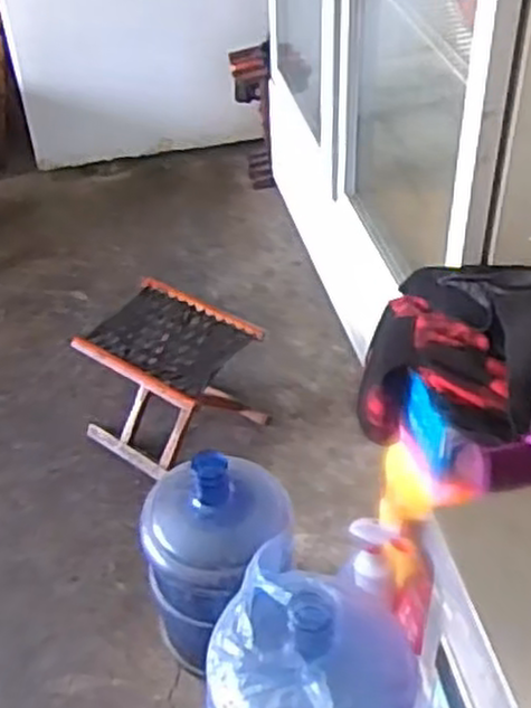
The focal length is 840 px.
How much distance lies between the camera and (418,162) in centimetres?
192.0

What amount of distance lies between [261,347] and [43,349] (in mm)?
541

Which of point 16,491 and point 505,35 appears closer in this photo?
point 505,35

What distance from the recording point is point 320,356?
200.0 cm

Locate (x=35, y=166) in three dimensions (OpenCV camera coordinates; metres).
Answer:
(-0.750, -0.613, 2.616)

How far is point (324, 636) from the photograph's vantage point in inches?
42.29

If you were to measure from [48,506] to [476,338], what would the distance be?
0.996 metres

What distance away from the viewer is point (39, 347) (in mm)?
2047

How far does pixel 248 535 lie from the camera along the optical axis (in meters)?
1.296

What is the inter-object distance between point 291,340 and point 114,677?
2.937 feet

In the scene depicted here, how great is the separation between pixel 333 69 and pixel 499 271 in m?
0.616

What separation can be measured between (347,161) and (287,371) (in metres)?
0.531

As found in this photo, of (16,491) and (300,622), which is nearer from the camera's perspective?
(300,622)

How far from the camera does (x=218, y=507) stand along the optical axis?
1.271m

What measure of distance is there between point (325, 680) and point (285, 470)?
0.756 m

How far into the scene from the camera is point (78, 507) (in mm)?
1741

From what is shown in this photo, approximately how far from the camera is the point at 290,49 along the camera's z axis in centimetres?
216.9

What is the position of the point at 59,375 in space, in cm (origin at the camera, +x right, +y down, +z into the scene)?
(-50.5, 4.8, 200.9)

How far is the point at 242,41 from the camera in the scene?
97.57 inches

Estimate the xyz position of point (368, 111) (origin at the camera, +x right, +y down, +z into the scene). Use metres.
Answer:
(0.200, -0.490, 1.686)
